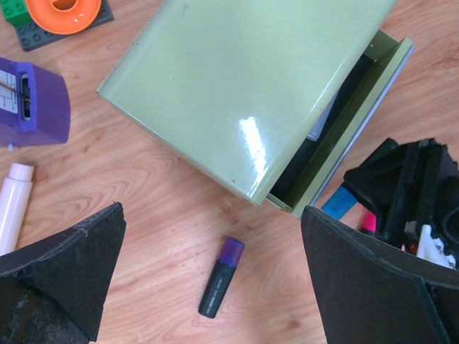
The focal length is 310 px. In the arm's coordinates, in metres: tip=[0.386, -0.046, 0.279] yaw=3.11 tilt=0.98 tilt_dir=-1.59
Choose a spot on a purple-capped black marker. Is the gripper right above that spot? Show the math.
Purple-capped black marker: at (225, 266)
Going straight down, the gripper lands at: (214, 205)
Gap right in the picture: about 0.014 m
Gap up in the picture: about -0.079 m
Picture right, in the arm's axes = (cos(yaw), sin(yaw)) = (cos(3.11), sin(3.11)) = (-1.000, 0.032)
Picture up, in the arm's axes = (-sin(yaw), cos(yaw)) = (-0.032, -1.000)
Move = gap right * picture right + gap up * picture up = 0.014 * (-1.000, 0.032) + (-0.079) * (-0.032, -1.000) = (-0.011, 0.079) m
Goal = tip + move = (0.386, -0.046) + (-0.011, 0.079) = (0.375, 0.033) m
Distance to move = sqrt((-0.011)^2 + 0.079^2) = 0.080 m
Lined up (within 0.02 m)? 0.080 >= 0.02, so no
